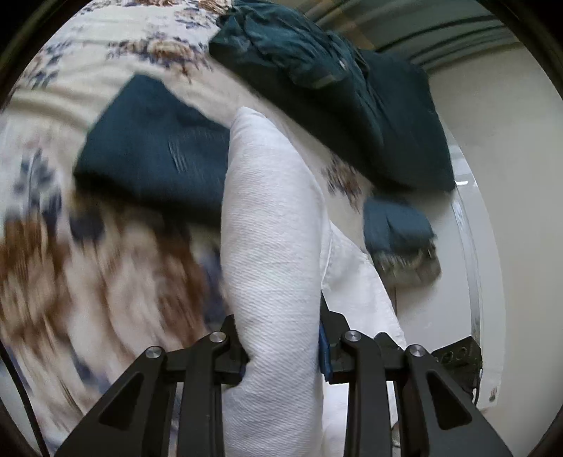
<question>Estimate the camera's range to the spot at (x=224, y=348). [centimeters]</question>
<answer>7.4</answer>
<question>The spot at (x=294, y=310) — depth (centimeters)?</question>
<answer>7.9</answer>
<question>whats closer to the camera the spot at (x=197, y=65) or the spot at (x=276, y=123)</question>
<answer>spot at (x=197, y=65)</answer>
